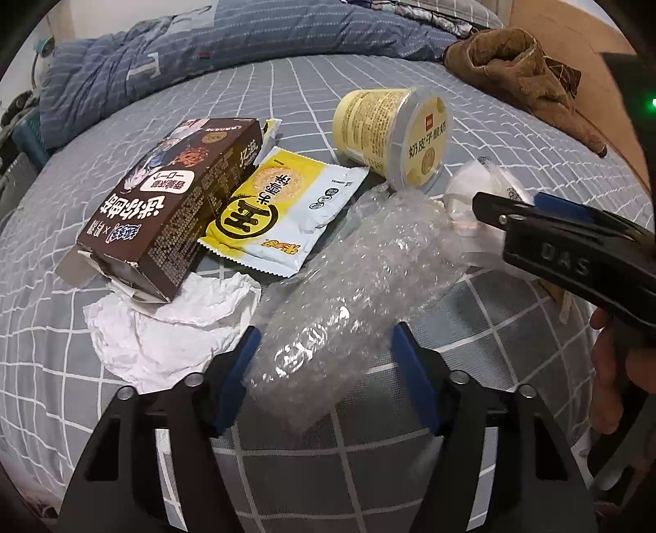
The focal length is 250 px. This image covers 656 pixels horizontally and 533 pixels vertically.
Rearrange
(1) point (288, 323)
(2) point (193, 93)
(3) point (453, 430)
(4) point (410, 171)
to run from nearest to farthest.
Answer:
(3) point (453, 430) → (1) point (288, 323) → (4) point (410, 171) → (2) point (193, 93)

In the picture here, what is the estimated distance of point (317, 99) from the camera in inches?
12.04

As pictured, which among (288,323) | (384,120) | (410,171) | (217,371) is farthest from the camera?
(410,171)

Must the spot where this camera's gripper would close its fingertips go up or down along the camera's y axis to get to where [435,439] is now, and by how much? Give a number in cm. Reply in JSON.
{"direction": "down", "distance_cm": 4.4}

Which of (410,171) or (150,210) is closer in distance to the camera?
(150,210)

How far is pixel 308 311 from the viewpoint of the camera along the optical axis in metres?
0.107

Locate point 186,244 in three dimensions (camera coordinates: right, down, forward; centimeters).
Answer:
(-8.4, -1.5, 13.6)

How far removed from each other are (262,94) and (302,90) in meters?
0.069

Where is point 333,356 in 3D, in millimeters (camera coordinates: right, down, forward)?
(3, 36, 100)

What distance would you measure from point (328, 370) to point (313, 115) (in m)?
0.288

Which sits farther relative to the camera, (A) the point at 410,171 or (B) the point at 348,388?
(A) the point at 410,171

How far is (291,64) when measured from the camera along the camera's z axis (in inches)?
18.99

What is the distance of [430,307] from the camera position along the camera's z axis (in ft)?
0.426

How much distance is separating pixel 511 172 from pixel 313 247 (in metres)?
0.245

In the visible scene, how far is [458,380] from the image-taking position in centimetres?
7.1

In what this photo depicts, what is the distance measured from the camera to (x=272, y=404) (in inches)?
3.51

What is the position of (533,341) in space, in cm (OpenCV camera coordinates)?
(12.7, 4.4, 11.0)

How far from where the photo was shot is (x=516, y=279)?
13.5 centimetres

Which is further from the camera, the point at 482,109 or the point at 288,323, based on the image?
the point at 482,109

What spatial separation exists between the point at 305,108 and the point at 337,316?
11.68 inches

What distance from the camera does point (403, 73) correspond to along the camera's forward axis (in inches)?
17.23

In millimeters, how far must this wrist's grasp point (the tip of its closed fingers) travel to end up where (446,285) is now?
73

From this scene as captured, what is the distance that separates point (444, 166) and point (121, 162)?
1.366ft

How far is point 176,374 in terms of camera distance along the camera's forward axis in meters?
0.105

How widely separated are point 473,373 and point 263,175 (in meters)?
0.192

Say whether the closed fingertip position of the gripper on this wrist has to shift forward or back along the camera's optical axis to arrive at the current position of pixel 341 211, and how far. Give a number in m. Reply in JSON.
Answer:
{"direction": "forward", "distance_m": 0.043}

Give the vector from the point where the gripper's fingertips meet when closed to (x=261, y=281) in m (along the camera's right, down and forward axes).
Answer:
(-0.038, -0.028, 0.015)
